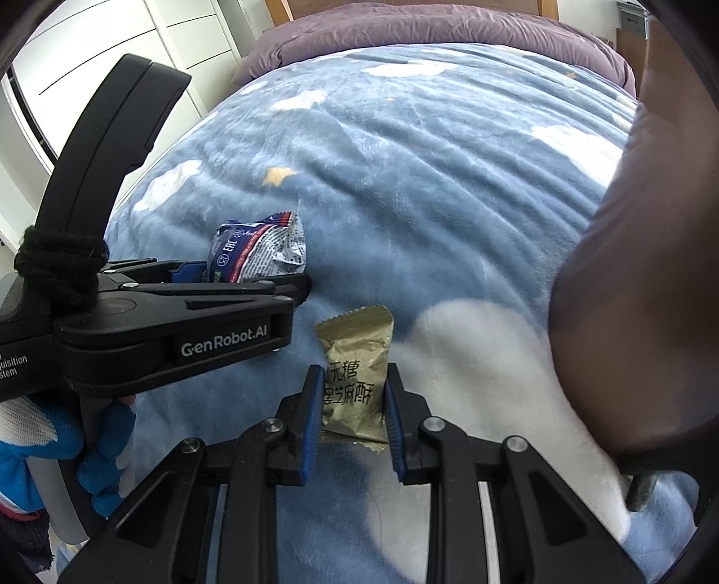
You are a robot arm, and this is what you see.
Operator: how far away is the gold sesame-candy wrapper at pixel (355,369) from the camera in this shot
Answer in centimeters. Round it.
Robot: 11 cm from the camera.
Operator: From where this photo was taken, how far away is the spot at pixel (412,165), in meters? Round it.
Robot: I'd say 0.18 m.
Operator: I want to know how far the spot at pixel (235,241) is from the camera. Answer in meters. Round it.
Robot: Looks like 0.14 m.
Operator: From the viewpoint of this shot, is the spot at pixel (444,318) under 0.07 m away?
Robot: Nope.
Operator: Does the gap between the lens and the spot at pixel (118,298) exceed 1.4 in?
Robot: Yep.
